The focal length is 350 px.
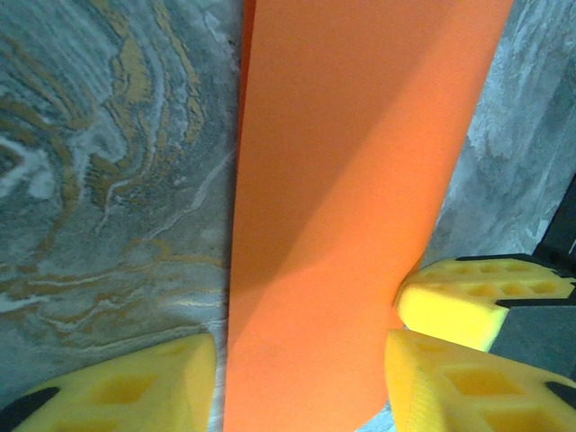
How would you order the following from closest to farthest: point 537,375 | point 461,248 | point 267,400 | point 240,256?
point 537,375 → point 240,256 → point 267,400 → point 461,248

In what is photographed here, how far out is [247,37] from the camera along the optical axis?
69 millimetres

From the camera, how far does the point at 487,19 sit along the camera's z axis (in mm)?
118

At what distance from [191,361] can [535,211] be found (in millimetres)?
267

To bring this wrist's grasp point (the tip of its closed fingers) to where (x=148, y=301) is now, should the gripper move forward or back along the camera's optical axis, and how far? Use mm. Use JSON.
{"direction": "back", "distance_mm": 17}

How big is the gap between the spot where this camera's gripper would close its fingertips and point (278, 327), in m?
0.02

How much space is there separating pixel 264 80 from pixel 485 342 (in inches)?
4.65

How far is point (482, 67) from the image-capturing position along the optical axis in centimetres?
13.0

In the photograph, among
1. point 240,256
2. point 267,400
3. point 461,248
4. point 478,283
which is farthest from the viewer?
point 461,248

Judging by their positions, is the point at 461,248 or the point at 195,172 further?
the point at 461,248

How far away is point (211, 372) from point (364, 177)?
69 millimetres

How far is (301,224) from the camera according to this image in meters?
0.10

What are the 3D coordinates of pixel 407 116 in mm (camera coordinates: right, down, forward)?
(36, -31, 109)

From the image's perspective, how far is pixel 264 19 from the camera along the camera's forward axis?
0.07 m

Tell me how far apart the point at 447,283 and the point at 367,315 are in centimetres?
3.6

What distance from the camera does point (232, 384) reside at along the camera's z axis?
10.4 centimetres

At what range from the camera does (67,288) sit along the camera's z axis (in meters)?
0.06

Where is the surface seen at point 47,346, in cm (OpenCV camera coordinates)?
(-4.6, 2.5, 6.6)

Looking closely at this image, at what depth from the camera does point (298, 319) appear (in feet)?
0.37

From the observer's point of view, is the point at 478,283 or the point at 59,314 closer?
the point at 59,314

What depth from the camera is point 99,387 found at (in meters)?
0.07

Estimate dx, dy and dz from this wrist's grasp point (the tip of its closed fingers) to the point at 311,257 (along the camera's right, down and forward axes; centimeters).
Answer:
(0.4, -2.3, 1.3)

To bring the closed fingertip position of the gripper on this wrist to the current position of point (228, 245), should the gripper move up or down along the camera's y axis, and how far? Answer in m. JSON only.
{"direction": "up", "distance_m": 0.028}

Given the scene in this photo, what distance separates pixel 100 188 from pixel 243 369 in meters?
0.07

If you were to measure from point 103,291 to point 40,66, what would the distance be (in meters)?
0.04

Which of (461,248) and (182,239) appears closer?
(182,239)

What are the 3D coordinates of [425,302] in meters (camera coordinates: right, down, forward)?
(0.053, 0.035, 0.141)
